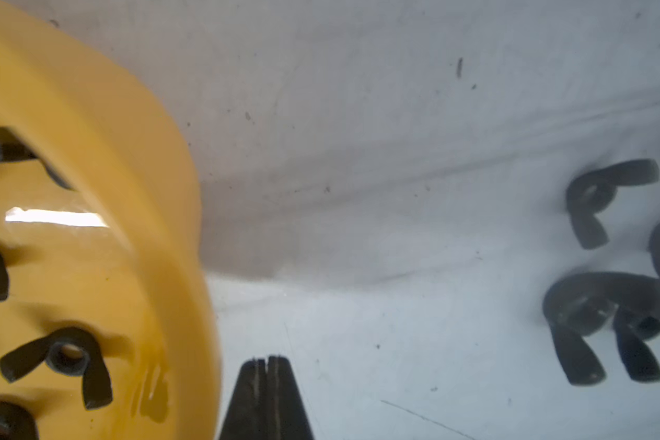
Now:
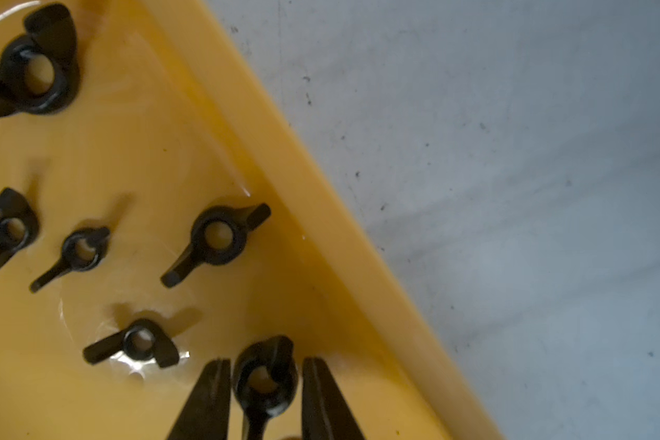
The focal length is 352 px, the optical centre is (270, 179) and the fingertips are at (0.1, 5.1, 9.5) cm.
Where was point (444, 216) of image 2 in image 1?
[202, 199]
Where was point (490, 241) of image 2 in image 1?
[246, 231]
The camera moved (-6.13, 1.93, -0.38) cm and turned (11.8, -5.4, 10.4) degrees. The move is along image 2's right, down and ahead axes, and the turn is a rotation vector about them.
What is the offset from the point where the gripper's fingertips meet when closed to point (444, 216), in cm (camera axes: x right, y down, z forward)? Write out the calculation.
In image 1: (202, 199)
Lens distortion: small
Corrected for the turn = (202, 199) rotated by (-11.8, 5.4, -10.4) degrees = (245, 282)
Disparity in x = 245 - 444 = -199 px
Pixels from centre = 245 - 270 = -25 px
Depth = (focal length * move right - pixels from centre * move ahead) / disparity = (352 * (-6.13) - (-25) * (-0.38)) / (-199) = (-2157.76 - 9.5) / (-199) = -2167.26 / (-199) = 10.9 cm
Right of the camera = (x - centre x) * depth / focal length = (444 - 270) * 10.9 / 352 = 5.4 cm
Down from the camera = (y - centre y) * depth / focal length = (216 - 179) * 10.9 / 352 = 1.1 cm
From the fingertips = (right, down, depth) - fingertips = (5.4, 1.1, 10.9) - (0.1, 5.1, 9.5) = (5.3, -4.0, 1.4) cm
If I closed now, would that point be between the fingertips? no
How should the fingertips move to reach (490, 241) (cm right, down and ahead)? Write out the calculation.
In image 1: (246, 231)
Lens distortion: small
Corrected for the turn = (246, 231) rotated by (-11.8, 5.4, -10.4) degrees = (296, 309)
Disparity in x = 296 - 490 = -194 px
Pixels from centre = 296 - 270 = 26 px
Depth = (focal length * move right - pixels from centre * move ahead) / disparity = (352 * (-6.13) - 26 * (-0.38)) / (-194) = (-2157.76 - (-9.88)) / (-194) = -2147.88 / (-194) = 11.1 cm
Right of the camera ~ 7.0 cm
Down from the camera ~ 1.8 cm
From the fingertips = (right, down, depth) - fingertips = (7.0, 1.8, 11.1) - (0.1, 5.1, 9.5) = (6.9, -3.3, 1.6) cm
If I closed now, would that point be between the fingertips? no
